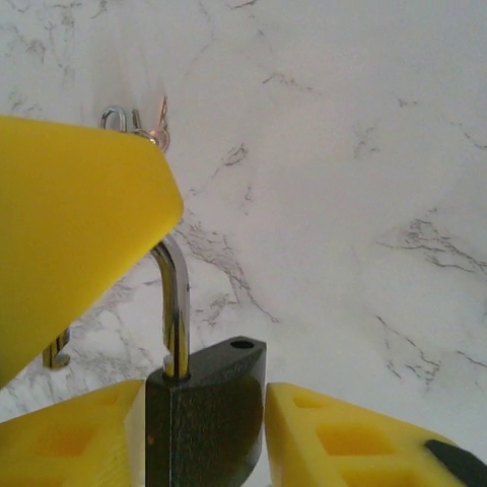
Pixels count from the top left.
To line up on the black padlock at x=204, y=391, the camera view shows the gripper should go up.
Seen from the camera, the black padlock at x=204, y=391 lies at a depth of 3.2 inches.
